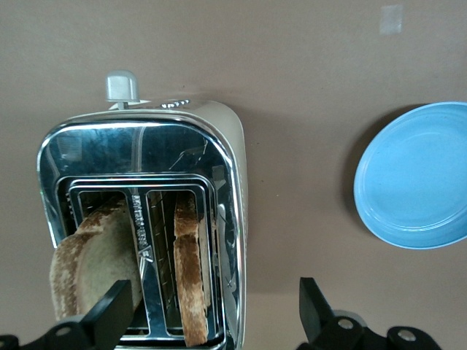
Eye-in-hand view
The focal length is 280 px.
> Determine if the end effector, advanced 10 mm along its pointing direction, would still be short of the slice at pixel x=95, y=258.
Yes
> Determine if the end effector, advanced 120 mm along its pointing direction, would still be short of the blue plate at pixel x=411, y=184.
Yes
> Determine if the end effector, advanced 20 mm along its pointing direction, would still be short of the toaster at pixel x=141, y=153.
Yes
